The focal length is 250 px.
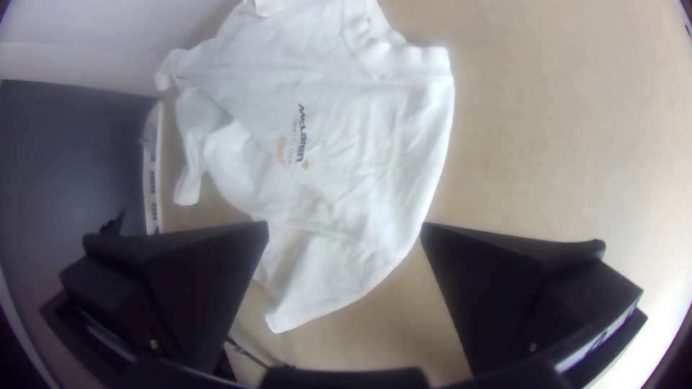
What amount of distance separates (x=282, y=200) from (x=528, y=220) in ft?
0.83

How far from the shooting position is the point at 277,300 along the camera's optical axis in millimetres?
237

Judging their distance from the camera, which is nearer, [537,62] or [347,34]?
[537,62]

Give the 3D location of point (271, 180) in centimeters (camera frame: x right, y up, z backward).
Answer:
(-9.2, -1.9, -29.2)

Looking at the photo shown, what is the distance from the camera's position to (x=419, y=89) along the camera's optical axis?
0.20 metres

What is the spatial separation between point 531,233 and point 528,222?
10mm

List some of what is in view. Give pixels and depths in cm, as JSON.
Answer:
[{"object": "t-shirt", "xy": [332, 159], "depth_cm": 23.8}]

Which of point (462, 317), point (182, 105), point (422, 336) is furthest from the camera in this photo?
point (182, 105)

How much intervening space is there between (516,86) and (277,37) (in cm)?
28.6

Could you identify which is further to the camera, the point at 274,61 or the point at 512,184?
the point at 274,61

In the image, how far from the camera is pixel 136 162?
879 millimetres

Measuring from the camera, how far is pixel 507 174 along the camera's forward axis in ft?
0.55

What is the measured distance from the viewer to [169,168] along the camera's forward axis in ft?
1.83

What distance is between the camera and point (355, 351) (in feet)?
0.77

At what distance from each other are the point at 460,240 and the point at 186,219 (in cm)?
58.8

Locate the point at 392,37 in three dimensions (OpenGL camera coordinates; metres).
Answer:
(0.044, 0.124, -0.215)

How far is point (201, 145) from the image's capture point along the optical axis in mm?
339

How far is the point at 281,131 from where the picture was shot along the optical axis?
0.901 feet
